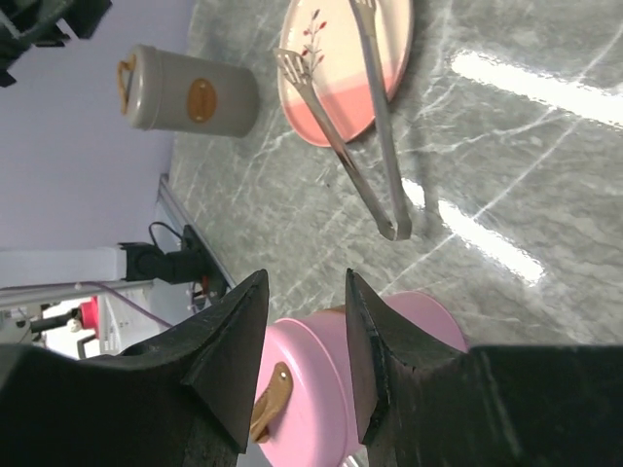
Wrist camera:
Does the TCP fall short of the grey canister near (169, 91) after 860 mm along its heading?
no

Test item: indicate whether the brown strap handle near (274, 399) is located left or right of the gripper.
left

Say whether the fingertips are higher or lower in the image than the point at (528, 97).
lower

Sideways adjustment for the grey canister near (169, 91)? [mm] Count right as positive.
-185

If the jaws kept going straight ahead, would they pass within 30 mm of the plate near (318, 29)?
no

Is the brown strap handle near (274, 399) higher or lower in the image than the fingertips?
lower

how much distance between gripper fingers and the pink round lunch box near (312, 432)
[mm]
130

